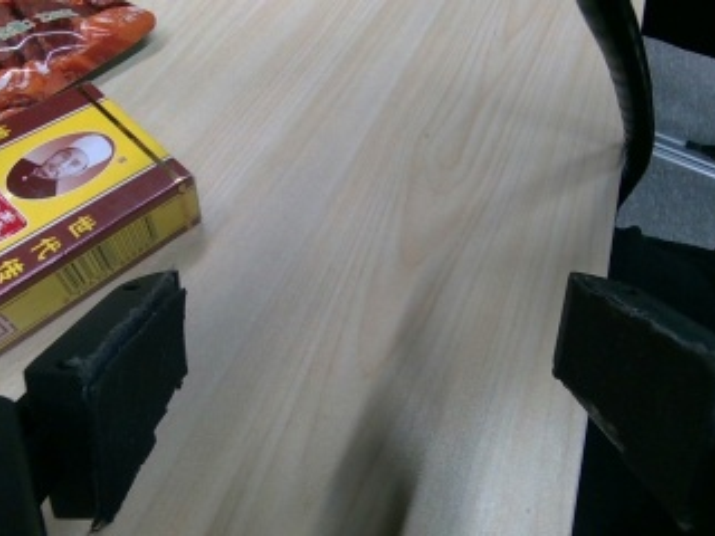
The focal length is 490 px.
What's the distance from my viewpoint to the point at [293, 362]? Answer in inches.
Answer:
5.8 inches.
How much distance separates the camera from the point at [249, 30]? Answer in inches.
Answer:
9.0 inches.
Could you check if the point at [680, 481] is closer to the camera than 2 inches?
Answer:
Nope.
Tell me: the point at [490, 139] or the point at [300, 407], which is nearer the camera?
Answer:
The point at [300, 407].
